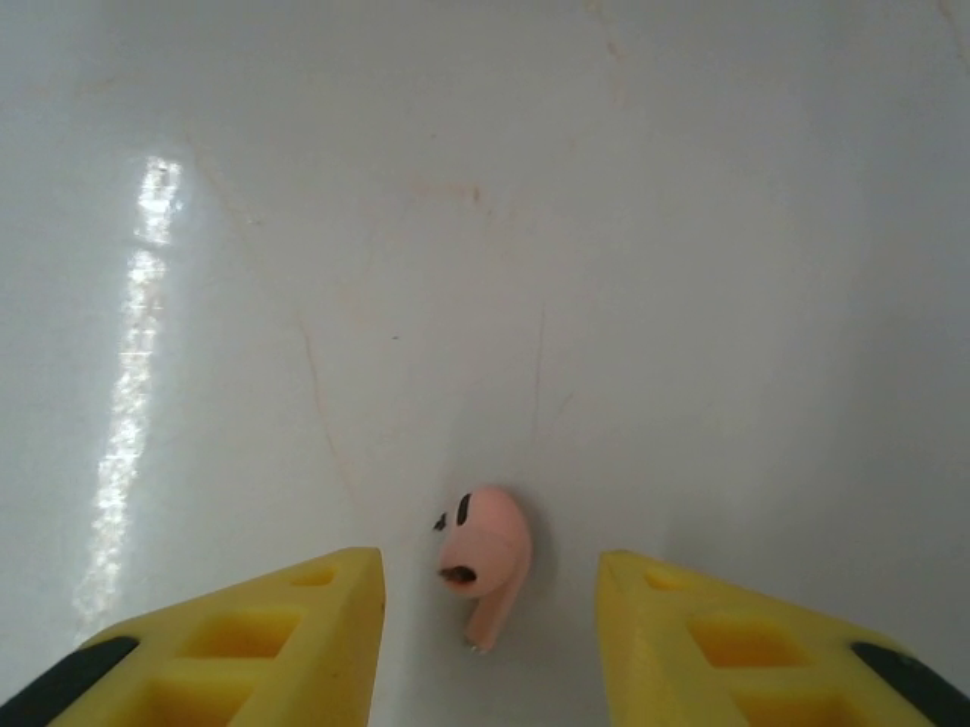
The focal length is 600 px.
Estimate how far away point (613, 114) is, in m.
0.12
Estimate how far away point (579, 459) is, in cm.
12.2
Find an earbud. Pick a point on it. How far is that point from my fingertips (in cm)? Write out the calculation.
Where the fingertips would meet: at (490, 576), depth ≈ 9.4 cm
Earbud: at (487, 552), depth ≈ 10.3 cm
Forward = object depth - fingertip depth = 10.3 - 9.4 = 0.9 cm
Right of the fingertips ≈ 0.0 cm
Down from the fingertips ≈ -0.1 cm
Distance = sqrt(forward^2 + right^2 + down^2) = sqrt(0.9^2 + 0.0^2 + (-0.1)^2) = 0.9 cm
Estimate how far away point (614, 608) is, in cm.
8.2
